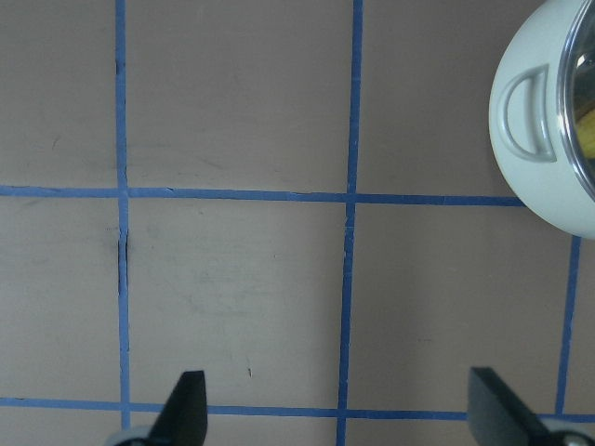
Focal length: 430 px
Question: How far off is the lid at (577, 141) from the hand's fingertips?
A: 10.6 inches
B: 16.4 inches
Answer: A

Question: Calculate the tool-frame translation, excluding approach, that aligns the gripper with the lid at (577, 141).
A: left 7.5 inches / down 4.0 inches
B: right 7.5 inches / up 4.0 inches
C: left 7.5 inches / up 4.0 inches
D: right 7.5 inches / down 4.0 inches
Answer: B

